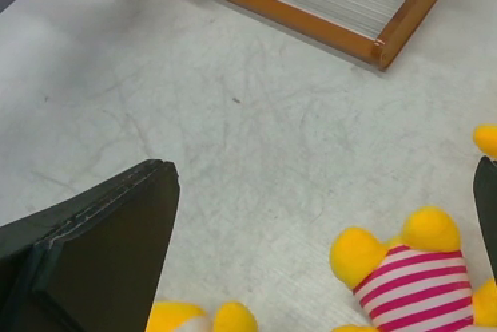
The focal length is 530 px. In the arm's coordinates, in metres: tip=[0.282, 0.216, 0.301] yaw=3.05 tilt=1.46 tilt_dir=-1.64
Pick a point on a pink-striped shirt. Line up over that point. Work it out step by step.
Pink-striped shirt: pixel (416, 299)
Where the gripper would land: (393, 323)
Offset right in the image ≈ 0.016 m
Offset up in the image ≈ 0.014 m
Image right, in the arm's axes = (cos(yaw), sin(yaw)) = (cos(3.05), sin(3.05)) = (-0.996, 0.091)
Image up, in the arm's axes = (-sin(yaw), cos(yaw)) = (-0.091, -0.996)
Move = offset right * image right + offset up * image up = 0.016 * (-0.996, 0.091) + 0.014 * (-0.091, -0.996) = (-0.017, -0.012) m
Goal = tip + move = (0.282, 0.216) + (-0.017, -0.012) = (0.265, 0.204) m
Distance to move = sqrt((-0.017)^2 + (-0.012)^2) = 0.021 m
Already lined up (within 0.02 m)? 0.021 >= 0.02, so no
